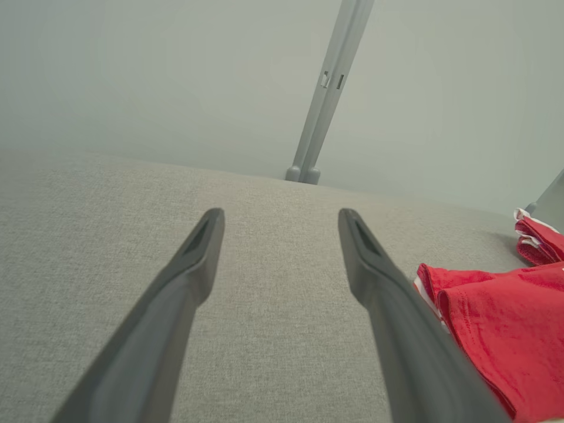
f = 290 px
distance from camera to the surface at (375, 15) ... 59 centimeters.
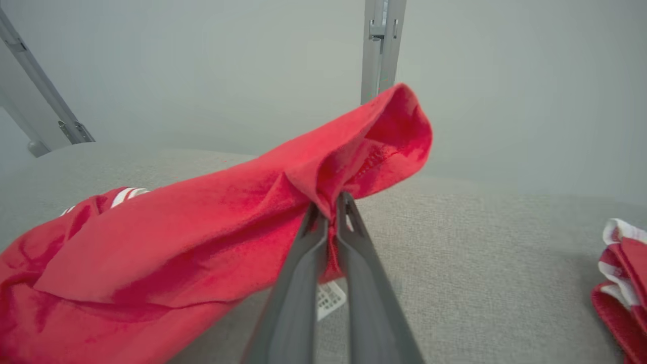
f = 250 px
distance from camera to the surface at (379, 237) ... 26 centimeters.
